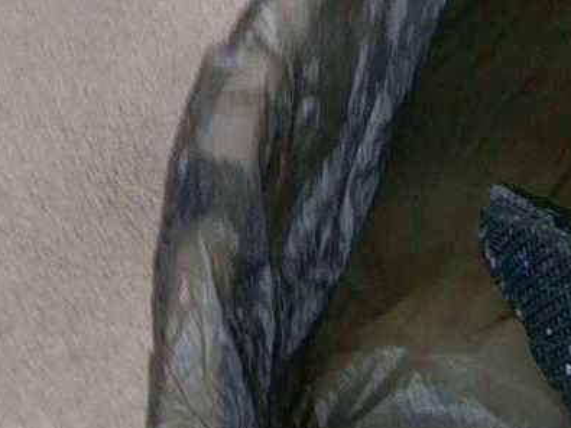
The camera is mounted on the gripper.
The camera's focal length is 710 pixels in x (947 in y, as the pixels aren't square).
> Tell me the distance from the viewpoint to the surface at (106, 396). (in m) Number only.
0.389
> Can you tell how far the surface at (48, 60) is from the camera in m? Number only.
0.462
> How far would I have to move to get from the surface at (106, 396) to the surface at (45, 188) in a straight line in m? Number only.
0.110
